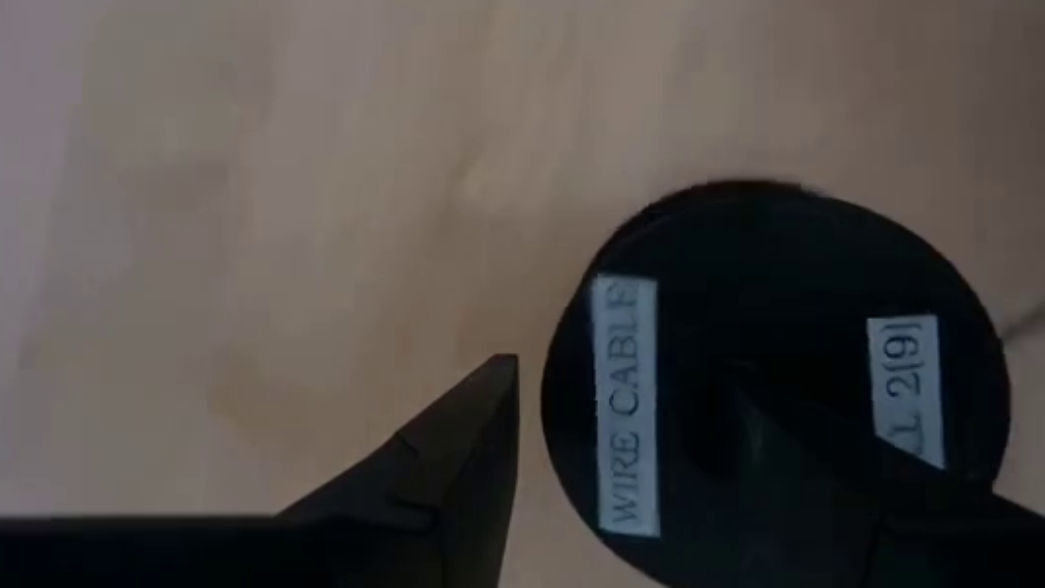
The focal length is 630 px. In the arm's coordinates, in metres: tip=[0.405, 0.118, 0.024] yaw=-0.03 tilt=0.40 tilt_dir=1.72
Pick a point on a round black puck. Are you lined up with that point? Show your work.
Round black puck: at (768, 385)
Spot straight below the gripper: (613, 383)
Gap right in the image ≈ 0.022 m
Gap up in the image ≈ 0.003 m
Image right, in the arm's axes = (cos(yaw), sin(yaw)) = (cos(-0.03), sin(-0.03)) = (1.000, -0.030)
Image up, in the arm's axes = (-sin(yaw), cos(yaw)) = (0.030, 1.000)
Move = gap right × image right + gap up × image up = 0.022 × (1.000, -0.030) + 0.003 × (0.030, 1.000) = (0.022, 0.002) m
Goal = tip + move = (0.405, 0.118) + (0.022, 0.002) = (0.427, 0.120) m
Length of the move = √(0.022² + 0.002²) = 0.022 m
Lined up (within 0.02 m)? 0.022 ≥ 0.02, so no
